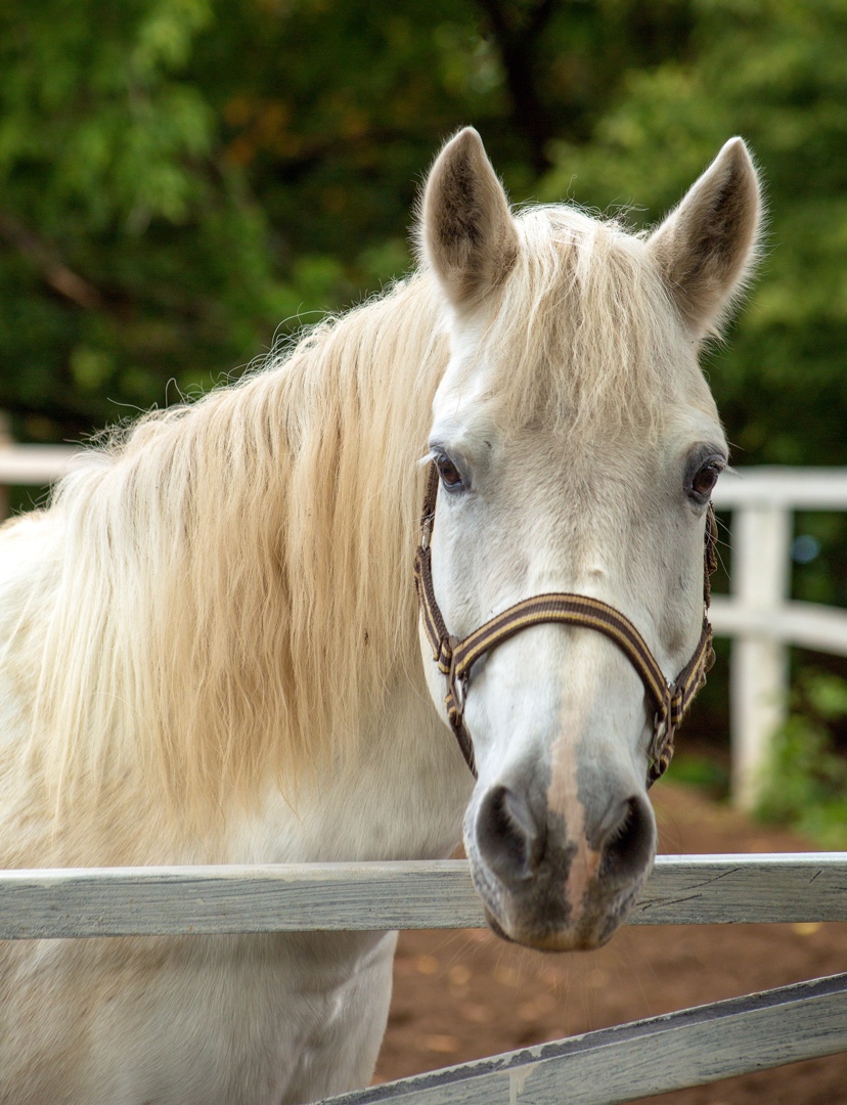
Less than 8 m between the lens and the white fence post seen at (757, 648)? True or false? True
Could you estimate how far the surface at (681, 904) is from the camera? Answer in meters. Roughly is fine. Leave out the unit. 1.3
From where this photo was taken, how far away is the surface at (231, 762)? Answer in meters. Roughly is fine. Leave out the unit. 1.5
